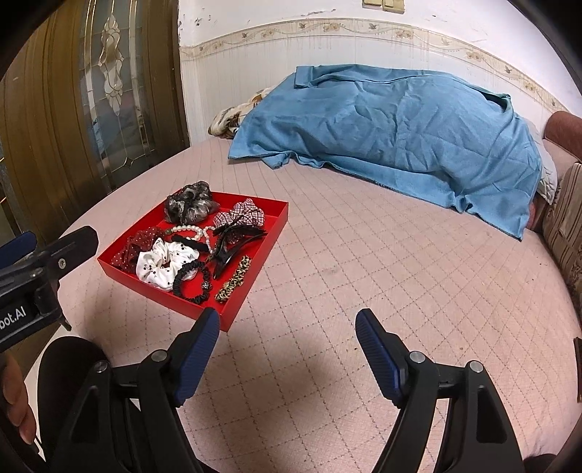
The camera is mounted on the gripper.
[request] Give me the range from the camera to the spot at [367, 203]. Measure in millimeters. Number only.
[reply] 442
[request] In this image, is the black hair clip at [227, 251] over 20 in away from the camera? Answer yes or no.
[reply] No.
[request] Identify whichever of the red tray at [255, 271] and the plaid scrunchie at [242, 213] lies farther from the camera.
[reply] plaid scrunchie
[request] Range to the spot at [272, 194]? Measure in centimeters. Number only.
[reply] 46.5
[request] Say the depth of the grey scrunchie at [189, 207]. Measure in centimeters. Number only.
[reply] 35.4
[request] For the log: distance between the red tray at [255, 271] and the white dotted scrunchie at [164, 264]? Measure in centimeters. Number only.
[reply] 12.8
